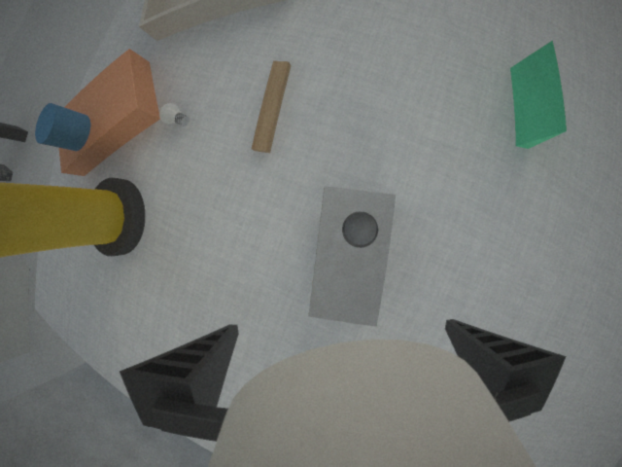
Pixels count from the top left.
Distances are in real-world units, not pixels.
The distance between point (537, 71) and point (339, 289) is 25.4 cm.
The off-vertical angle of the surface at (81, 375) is 0 degrees.
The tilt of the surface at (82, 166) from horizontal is 90 degrees.
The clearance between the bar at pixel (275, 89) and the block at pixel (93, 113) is 12.4 cm.
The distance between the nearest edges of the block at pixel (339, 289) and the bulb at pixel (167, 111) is 16.6 cm.
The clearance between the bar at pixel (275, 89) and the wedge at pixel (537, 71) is 22.0 cm.
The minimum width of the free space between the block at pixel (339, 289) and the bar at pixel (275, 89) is 7.0 cm.
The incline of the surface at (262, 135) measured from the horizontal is 0 degrees.
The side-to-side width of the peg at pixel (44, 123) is 4.5 cm.
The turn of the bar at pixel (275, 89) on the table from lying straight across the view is 78 degrees.
